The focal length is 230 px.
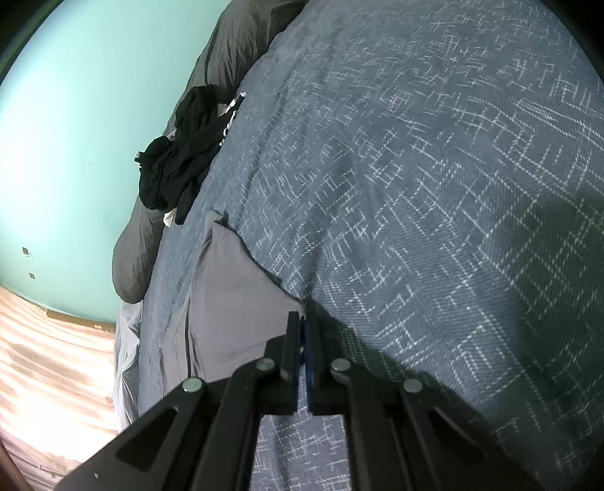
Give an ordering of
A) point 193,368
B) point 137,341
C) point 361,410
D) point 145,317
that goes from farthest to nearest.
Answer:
1. point 137,341
2. point 145,317
3. point 193,368
4. point 361,410

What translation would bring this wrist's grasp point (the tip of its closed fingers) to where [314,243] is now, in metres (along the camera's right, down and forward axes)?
(0.007, -0.045, 0.010)

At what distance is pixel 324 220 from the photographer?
138mm

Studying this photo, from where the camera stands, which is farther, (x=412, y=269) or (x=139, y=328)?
(x=139, y=328)

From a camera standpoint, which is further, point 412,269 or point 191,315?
point 191,315

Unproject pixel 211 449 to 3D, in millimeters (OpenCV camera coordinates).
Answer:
(-22, 47, 39)

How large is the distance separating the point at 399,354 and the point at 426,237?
0.160 feet

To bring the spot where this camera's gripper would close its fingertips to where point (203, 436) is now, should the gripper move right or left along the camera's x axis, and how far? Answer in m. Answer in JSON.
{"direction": "left", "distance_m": 0.031}

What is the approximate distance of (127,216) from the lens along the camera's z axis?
1.047 m

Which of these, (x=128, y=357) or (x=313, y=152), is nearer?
(x=313, y=152)

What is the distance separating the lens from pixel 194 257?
34.1cm

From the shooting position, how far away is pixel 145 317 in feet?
2.940

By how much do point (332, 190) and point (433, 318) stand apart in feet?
0.315

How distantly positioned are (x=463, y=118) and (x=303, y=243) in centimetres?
11.6

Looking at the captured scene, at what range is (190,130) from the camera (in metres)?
0.579

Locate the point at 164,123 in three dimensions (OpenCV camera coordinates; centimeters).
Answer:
(-64.5, -63.9, 81.6)

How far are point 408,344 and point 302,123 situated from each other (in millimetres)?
197

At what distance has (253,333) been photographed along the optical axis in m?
0.157

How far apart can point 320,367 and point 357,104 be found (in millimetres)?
163

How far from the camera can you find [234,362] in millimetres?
169

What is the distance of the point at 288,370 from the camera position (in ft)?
0.253

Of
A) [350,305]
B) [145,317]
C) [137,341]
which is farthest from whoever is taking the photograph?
[137,341]

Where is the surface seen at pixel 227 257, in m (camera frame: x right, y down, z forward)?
(-0.069, -0.001, 0.213)

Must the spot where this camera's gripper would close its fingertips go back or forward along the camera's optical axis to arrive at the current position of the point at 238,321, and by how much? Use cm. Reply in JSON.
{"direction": "forward", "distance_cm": 4.7}

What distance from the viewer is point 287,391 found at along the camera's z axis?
6.9 centimetres

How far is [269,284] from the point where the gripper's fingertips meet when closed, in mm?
41

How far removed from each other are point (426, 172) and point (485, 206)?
0.034 metres
